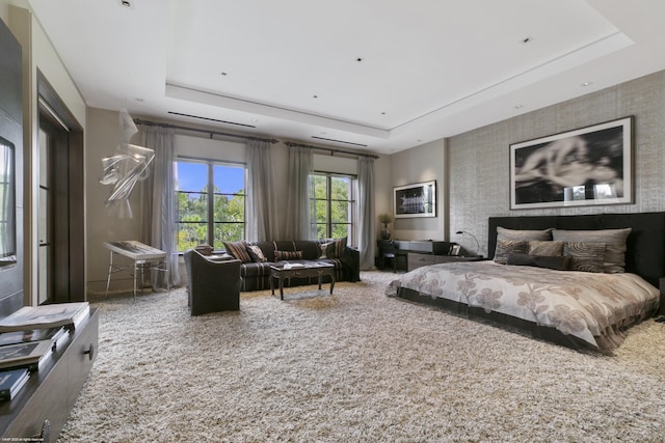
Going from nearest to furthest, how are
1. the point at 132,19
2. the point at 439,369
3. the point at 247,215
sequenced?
the point at 439,369 < the point at 132,19 < the point at 247,215

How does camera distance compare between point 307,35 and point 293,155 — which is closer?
point 307,35

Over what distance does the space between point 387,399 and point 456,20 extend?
10.7 feet

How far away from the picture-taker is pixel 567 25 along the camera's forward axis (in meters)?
3.04

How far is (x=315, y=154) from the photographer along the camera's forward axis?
6793 millimetres

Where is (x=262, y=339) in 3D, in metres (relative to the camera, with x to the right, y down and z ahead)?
(-0.61, 1.03, 2.75)

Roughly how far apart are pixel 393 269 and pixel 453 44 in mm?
4816

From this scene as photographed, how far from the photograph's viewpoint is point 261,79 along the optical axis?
4.22 meters

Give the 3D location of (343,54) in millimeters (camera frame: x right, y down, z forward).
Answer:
(124, -1908, 3607)

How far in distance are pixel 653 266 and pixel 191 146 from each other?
260 inches

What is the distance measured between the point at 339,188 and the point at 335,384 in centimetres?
556

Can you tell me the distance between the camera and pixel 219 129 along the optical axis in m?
5.68

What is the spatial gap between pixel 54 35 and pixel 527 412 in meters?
4.66

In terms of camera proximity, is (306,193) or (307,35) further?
(306,193)

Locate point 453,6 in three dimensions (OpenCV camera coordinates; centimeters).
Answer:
(107, -191, 280)

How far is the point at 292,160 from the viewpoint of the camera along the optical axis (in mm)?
6332

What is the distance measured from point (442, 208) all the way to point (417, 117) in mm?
1839

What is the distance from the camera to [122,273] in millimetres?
4926

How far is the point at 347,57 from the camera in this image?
3.67 metres

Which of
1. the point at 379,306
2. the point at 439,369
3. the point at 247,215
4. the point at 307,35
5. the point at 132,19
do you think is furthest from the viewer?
the point at 247,215

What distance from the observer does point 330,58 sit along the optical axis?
3.70 metres

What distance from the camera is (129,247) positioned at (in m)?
4.34

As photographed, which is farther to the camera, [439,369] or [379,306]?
[379,306]
